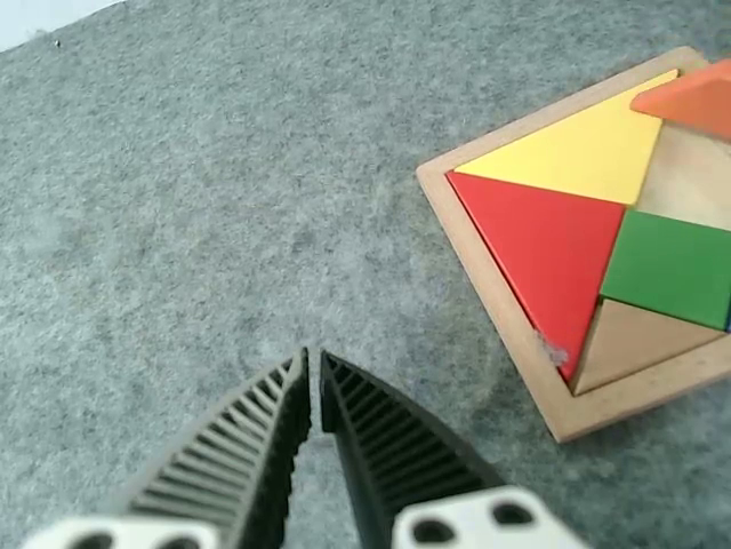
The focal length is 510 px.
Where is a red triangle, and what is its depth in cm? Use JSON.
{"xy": [549, 239], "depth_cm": 18.3}
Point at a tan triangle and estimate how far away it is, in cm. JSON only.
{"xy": [633, 337], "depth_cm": 16.0}
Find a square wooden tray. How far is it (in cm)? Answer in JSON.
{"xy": [687, 188], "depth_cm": 18.6}
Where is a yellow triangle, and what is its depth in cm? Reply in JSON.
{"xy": [592, 153], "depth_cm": 19.6}
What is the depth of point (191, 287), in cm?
23.5
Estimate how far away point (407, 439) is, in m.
0.097
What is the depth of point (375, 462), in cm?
9.1
